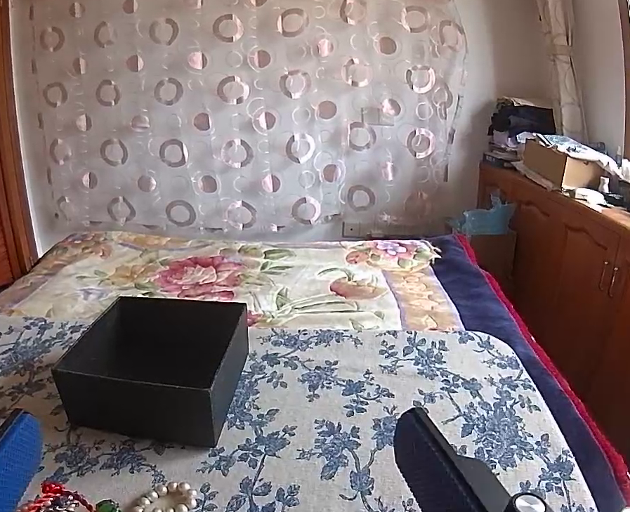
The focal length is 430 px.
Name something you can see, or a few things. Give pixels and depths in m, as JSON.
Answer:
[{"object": "flowered quilt", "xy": [236, 275], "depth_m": 1.278}, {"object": "open black box", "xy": [155, 368], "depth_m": 0.359}]

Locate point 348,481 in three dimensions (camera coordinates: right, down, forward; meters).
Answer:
(0.029, 0.149, 0.264)

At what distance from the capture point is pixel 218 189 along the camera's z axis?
2164 millimetres

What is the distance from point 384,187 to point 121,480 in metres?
2.075

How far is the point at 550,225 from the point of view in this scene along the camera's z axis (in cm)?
157.7

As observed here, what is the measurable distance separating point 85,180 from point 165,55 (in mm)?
800

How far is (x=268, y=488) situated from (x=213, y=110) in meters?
2.027

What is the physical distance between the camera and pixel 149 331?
0.384 metres

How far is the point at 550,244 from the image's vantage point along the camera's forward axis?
5.190 ft

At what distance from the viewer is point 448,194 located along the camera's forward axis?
2.227m

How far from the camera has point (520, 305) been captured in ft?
5.897

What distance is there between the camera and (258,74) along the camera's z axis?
1.986 meters

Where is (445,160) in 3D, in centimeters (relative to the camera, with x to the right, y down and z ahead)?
(69.6, -49.7, 216.3)

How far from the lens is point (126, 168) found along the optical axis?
2.080 m

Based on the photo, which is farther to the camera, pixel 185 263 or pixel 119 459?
pixel 185 263

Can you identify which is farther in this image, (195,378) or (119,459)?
(195,378)

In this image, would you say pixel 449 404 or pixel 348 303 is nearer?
pixel 449 404

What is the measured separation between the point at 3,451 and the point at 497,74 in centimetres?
246.8
